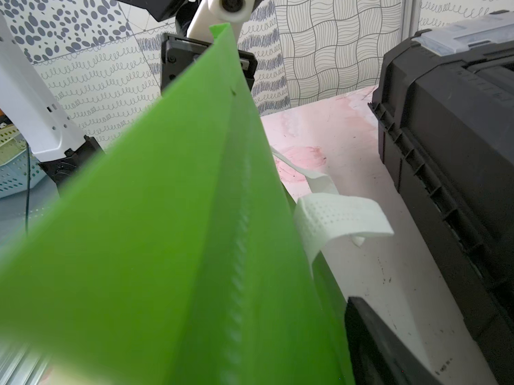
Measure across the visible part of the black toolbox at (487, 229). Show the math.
Actual size ≈ 35.2 cm
Opposite edges: (487, 15), (487, 361)
Apparent size = 361 - 15 = 346 px
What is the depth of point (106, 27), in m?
0.56
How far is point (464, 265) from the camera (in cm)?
20.0
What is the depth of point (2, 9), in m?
0.53
